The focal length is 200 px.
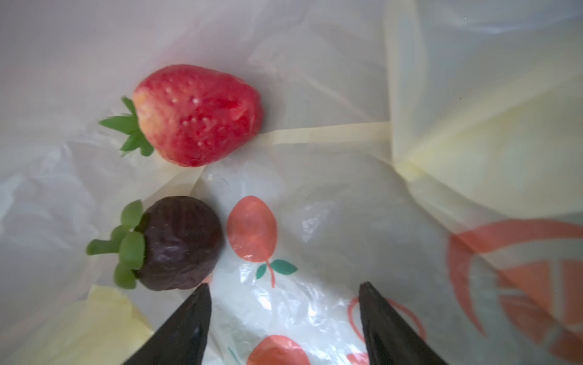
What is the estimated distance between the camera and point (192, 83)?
10.9 cm

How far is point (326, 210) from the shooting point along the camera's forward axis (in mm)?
115

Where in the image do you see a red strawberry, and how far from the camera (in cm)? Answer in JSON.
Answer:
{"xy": [196, 114], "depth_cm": 11.0}

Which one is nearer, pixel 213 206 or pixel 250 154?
pixel 250 154

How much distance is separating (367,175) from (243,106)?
0.077 metres

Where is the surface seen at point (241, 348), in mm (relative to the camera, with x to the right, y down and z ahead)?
(-33, 120, 153)

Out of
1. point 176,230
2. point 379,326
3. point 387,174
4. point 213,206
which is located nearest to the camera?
point 379,326

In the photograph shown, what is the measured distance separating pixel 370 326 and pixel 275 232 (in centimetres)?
6.9

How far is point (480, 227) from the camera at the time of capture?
3.18 inches

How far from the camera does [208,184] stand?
169mm

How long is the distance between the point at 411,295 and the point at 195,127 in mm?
133

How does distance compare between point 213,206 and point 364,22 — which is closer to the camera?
point 364,22

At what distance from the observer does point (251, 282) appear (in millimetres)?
145

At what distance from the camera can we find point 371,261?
0.338 feet

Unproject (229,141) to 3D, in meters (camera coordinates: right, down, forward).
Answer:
(-0.034, -0.020, 0.123)

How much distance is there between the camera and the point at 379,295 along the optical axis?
0.082m

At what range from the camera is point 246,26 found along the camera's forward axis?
0.142 m

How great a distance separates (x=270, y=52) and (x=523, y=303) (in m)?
0.164
